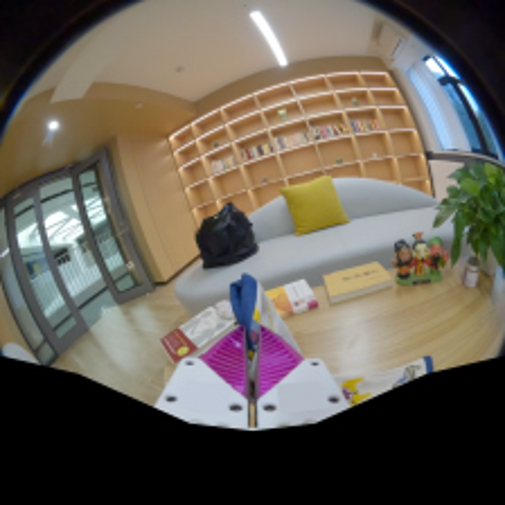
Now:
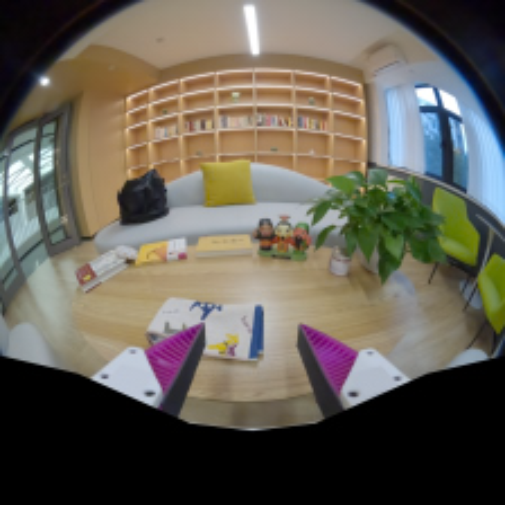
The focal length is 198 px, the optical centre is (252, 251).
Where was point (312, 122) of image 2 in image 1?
[364, 124]
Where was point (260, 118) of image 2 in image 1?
[315, 131]
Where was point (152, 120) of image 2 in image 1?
[205, 155]
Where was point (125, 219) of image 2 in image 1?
[209, 262]
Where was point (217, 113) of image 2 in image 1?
[271, 135]
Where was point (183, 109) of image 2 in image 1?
[234, 138]
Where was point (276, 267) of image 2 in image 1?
[422, 295]
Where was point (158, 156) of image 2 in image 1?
[223, 191]
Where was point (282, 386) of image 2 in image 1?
out of view
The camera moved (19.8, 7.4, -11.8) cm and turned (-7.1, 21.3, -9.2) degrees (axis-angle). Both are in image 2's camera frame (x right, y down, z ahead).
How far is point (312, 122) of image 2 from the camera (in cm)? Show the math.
Same point in image 1: (364, 124)
Lens distortion: too large to triangulate
Depth ~ 243.5 cm
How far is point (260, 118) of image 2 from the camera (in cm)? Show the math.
Same point in image 1: (315, 131)
Lens distortion: too large to triangulate
Depth ~ 242.3 cm
